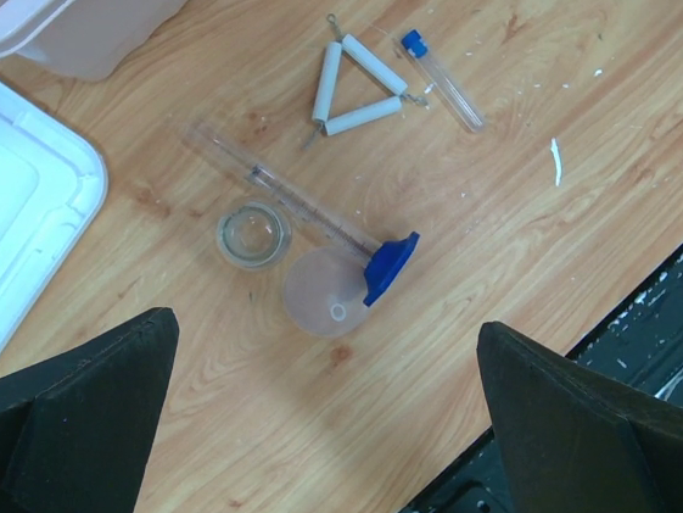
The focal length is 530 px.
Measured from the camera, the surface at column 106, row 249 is 35.6 cm away.
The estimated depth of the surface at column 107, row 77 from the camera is 35.2 cm.
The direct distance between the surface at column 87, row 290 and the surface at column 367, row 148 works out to 21.8 cm.
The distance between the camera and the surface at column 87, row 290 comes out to 35.6 cm.
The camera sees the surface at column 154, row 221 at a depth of 35.9 cm.
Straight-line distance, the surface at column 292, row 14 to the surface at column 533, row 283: 25.6 cm.
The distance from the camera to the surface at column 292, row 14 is 36.2 cm.
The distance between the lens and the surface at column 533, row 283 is 38.6 cm.
